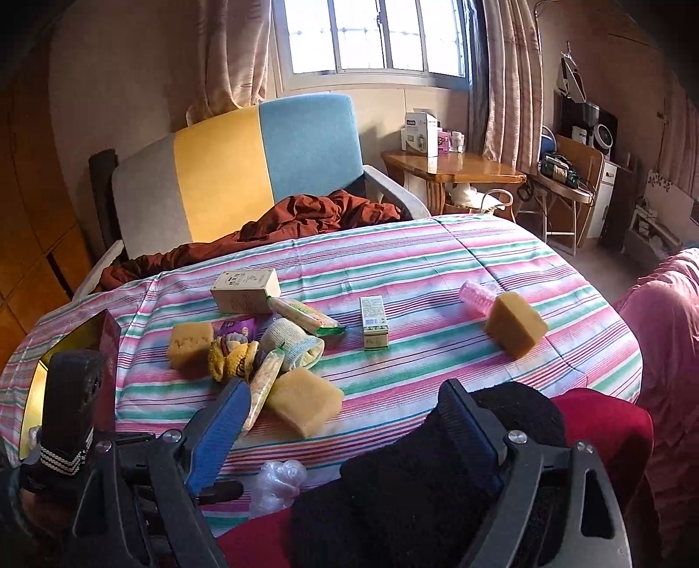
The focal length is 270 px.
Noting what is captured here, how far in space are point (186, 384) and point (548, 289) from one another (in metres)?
0.60

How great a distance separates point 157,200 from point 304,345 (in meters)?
1.04

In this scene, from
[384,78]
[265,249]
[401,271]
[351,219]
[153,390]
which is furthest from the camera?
[384,78]

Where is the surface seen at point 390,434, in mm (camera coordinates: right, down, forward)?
(46, 129, 241)

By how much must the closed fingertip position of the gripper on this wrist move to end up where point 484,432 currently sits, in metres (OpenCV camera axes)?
(0.046, 0.006, -0.056)

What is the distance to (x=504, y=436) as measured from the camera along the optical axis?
0.07 m

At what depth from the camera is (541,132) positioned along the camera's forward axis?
1042 millimetres

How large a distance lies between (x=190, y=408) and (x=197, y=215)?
0.92 meters

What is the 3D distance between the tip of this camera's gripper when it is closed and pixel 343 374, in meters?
0.18

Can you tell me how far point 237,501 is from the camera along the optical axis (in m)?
0.19

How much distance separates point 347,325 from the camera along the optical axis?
1.205ft

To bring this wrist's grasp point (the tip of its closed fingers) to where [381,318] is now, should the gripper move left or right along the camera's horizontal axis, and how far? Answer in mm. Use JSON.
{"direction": "right", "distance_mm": 46}

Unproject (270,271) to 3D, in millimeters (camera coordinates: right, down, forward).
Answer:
(-113, -52, 402)

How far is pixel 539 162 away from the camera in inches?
43.65

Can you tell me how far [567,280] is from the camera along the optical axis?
1.284 feet

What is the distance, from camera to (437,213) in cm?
96.7

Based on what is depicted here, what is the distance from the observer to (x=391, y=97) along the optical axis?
1.05 meters

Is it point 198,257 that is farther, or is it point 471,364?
point 198,257

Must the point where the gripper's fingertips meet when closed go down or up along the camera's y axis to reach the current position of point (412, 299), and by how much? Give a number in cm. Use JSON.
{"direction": "up", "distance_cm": 4.4}

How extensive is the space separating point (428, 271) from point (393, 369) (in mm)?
214

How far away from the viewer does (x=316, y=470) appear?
0.718 ft

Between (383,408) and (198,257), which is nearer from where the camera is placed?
(383,408)

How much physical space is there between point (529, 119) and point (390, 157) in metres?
0.91

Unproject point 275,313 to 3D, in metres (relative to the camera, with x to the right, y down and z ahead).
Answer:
(-0.104, 0.013, 0.400)

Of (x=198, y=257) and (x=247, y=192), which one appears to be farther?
(x=247, y=192)

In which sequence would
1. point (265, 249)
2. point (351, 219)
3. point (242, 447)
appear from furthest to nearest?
point (351, 219), point (265, 249), point (242, 447)

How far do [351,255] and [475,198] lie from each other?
765 millimetres
